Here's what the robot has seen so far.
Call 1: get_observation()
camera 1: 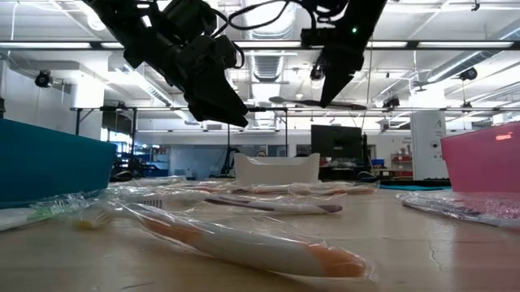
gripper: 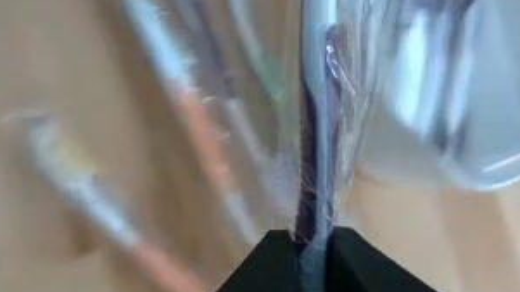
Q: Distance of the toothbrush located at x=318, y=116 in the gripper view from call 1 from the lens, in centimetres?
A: 10.3
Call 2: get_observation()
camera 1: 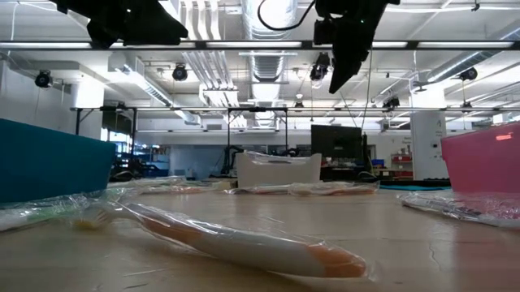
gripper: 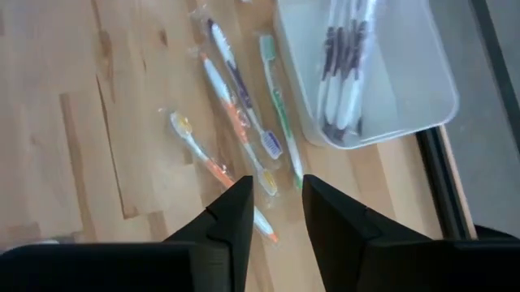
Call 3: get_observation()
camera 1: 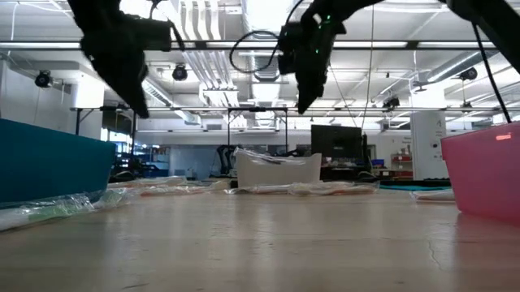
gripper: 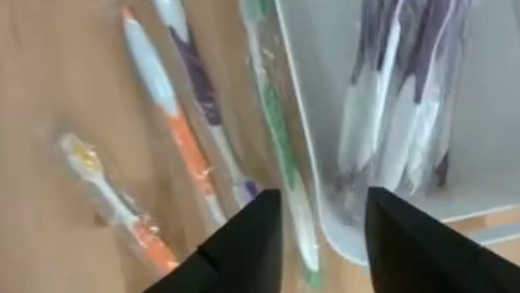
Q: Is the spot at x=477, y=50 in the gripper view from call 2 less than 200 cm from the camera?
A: Yep
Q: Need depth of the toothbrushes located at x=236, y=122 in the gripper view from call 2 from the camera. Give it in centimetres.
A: 30.5
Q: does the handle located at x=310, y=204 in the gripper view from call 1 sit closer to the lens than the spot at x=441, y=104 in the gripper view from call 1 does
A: Yep
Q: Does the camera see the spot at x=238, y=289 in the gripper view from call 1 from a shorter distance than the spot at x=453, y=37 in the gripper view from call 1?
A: Yep
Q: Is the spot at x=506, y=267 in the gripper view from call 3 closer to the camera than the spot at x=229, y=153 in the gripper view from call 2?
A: Yep
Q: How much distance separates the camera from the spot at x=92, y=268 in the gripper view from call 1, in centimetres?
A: 24.5
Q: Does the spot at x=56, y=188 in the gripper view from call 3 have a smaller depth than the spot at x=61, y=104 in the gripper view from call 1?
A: Nope
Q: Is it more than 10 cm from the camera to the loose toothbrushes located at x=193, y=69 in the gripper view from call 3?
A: Yep
